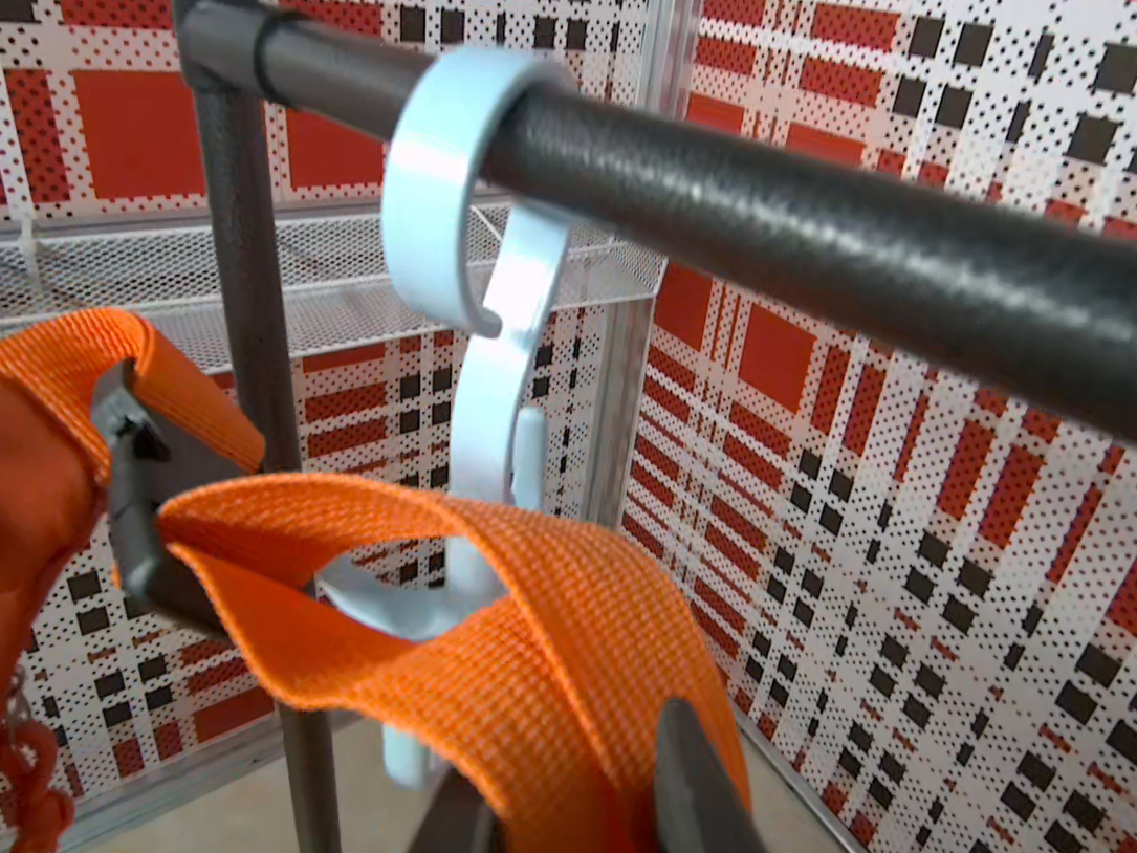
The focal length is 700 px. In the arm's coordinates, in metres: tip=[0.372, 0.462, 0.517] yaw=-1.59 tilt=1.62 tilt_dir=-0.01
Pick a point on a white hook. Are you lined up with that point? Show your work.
White hook: at (472, 86)
Spot straight below the gripper: (570, 755)
Gap right in the image ≈ -0.024 m
Gap up in the image ≈ 0.045 m
Image right, in the arm's axes = (cos(yaw), sin(yaw)) = (cos(-1.59), sin(-1.59)) = (-0.019, -1.000)
Image up, in the arm's axes = (-sin(yaw), cos(yaw)) = (1.000, -0.019)
Move = gap right × image right + gap up × image up = -0.024 × (-0.019, -1.000) + 0.045 × (1.000, -0.019) = (0.045, 0.023) m
New position = tip + move = (0.372, 0.462) + (0.045, 0.023) = (0.417, 0.485) m
Distance to move = √(0.045² + 0.023²) = 0.051 m
Lined up (within 0.02 m)? 0.051 ≥ 0.02, so no
